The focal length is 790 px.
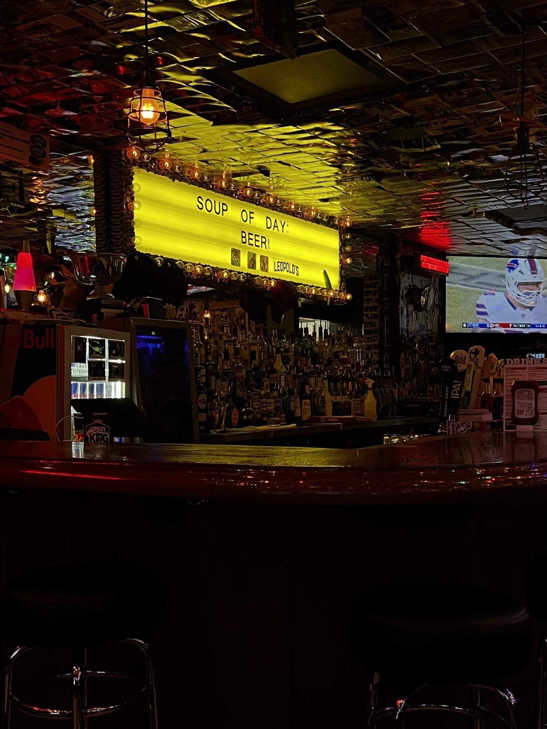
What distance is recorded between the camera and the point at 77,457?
6.73ft

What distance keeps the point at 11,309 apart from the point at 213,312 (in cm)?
187

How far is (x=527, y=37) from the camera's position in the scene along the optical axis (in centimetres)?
410

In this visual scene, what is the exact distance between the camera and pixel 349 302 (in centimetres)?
1333

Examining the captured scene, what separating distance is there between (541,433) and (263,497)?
72.7 inches

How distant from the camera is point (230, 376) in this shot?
5750 mm

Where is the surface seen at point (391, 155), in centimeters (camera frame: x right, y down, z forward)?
(91, -161, 613)

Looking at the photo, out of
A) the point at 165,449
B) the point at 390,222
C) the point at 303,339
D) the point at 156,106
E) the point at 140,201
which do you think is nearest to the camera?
the point at 165,449

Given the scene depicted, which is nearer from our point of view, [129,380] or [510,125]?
[129,380]

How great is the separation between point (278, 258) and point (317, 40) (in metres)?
2.63

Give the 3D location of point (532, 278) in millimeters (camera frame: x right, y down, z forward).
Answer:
(3670, -1212, 11235)

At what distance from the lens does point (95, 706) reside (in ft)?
7.31

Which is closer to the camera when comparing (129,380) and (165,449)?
(165,449)

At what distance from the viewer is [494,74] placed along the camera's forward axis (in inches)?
181

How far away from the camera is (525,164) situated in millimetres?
4391

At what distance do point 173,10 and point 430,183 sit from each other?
12.1ft

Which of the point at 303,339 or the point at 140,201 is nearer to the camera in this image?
the point at 140,201

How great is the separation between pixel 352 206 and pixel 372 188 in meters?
0.61

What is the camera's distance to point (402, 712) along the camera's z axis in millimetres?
1651

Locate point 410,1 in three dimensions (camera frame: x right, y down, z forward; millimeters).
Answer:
(646, -1707, 3731)

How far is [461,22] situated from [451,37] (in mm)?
186

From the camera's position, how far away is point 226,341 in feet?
19.1

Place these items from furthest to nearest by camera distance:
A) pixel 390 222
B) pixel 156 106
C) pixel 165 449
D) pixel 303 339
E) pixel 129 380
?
pixel 390 222 > pixel 303 339 > pixel 129 380 > pixel 156 106 > pixel 165 449
